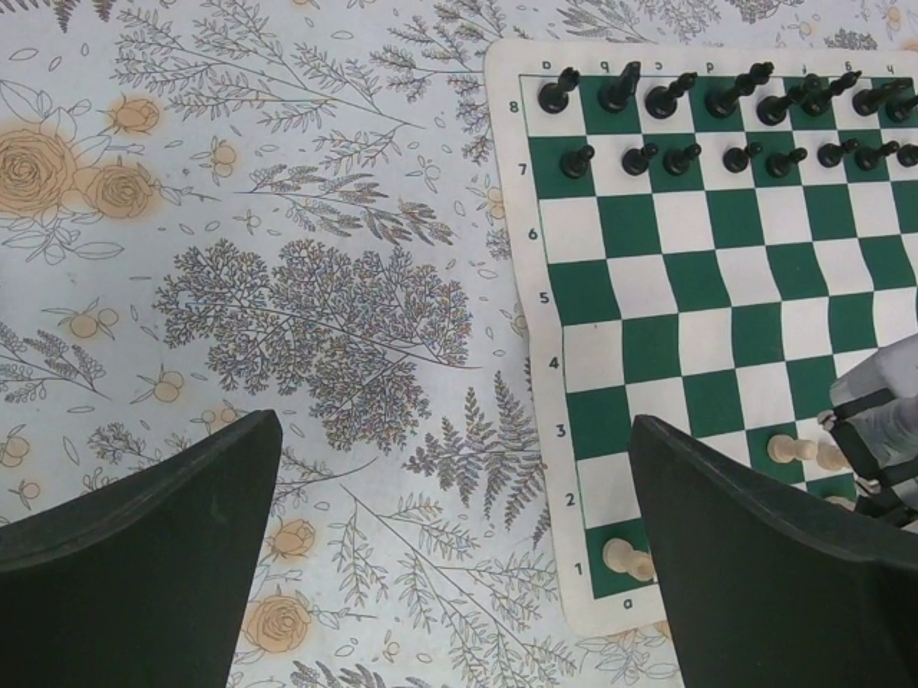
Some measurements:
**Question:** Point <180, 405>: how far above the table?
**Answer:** 0.0 centimeters.

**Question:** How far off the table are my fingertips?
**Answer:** 17.0 centimeters.

